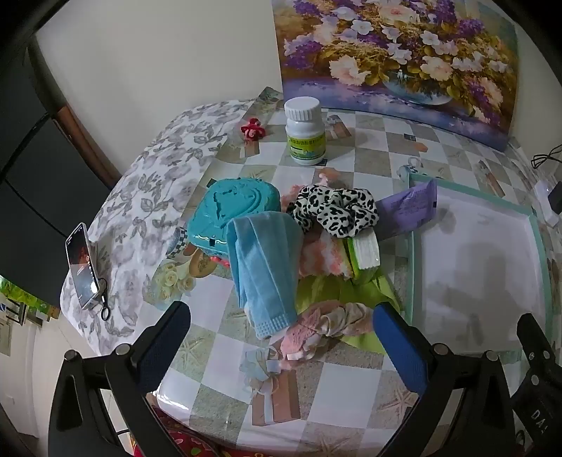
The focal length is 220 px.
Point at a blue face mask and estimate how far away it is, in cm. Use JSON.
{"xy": [264, 243], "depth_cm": 15.5}
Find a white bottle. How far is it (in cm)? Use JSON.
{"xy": [305, 129], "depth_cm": 26.9}
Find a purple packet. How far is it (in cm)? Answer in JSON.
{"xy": [403, 211], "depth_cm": 19.8}
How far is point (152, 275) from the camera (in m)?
0.28
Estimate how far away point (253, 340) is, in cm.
21.5
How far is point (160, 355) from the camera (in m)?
0.07
